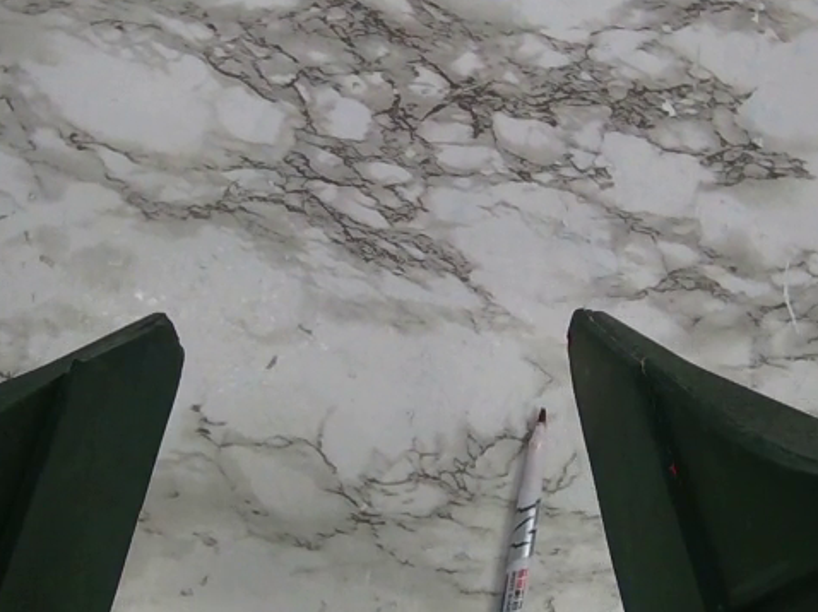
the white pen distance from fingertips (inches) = 7.3
